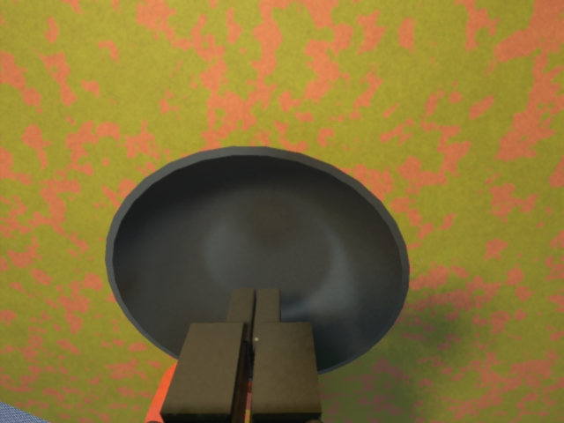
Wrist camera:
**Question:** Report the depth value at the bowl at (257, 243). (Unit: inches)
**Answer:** 5.2 in.

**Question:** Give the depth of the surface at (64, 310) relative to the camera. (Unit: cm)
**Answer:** 16.4 cm.

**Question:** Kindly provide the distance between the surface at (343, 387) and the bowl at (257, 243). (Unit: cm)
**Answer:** 13.9 cm.

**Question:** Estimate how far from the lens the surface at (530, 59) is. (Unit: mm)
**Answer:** 97 mm.

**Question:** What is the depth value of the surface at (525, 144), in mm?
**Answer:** 110 mm.

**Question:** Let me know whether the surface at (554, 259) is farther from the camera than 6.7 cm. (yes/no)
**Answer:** Yes.

